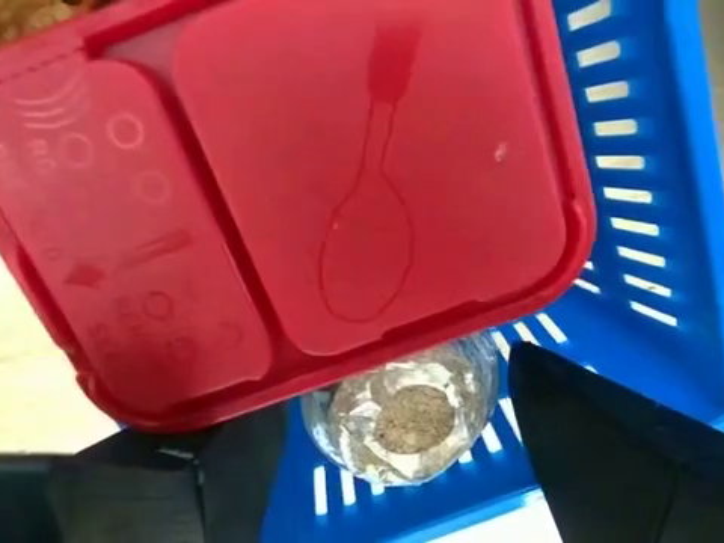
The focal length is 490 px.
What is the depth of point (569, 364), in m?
0.091
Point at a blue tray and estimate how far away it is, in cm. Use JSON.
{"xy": [667, 287], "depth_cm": 9.6}
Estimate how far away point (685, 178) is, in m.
0.082
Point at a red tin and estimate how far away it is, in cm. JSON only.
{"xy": [276, 198], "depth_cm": 5.1}
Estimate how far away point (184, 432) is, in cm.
6.2
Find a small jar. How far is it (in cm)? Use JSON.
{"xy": [403, 415], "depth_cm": 8.7}
